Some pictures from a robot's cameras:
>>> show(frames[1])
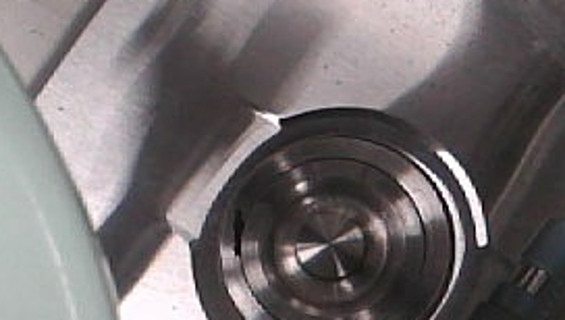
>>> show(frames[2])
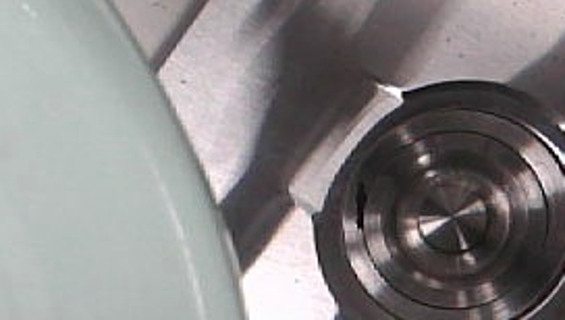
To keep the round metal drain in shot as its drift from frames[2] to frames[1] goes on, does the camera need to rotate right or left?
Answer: left
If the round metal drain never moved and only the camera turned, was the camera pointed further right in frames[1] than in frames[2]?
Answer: yes
